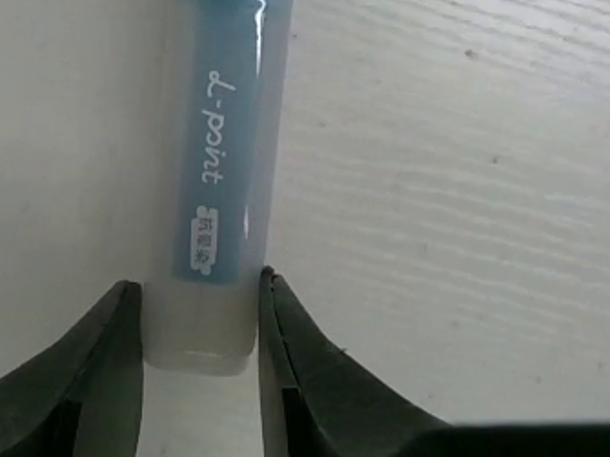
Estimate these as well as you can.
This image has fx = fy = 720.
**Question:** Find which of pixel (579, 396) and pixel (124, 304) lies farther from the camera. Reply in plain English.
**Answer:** Between pixel (124, 304) and pixel (579, 396), the one that lies farther from the camera is pixel (579, 396).

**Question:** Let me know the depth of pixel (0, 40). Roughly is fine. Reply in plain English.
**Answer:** The depth of pixel (0, 40) is 189 mm.

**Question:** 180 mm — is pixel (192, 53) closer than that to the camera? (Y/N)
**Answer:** Y

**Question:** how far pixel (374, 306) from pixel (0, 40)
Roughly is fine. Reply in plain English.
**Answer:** As the crow flies, pixel (374, 306) to pixel (0, 40) is 127 mm.

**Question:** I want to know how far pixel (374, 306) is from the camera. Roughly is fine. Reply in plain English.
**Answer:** From the viewpoint of this photo, pixel (374, 306) is 202 mm away.

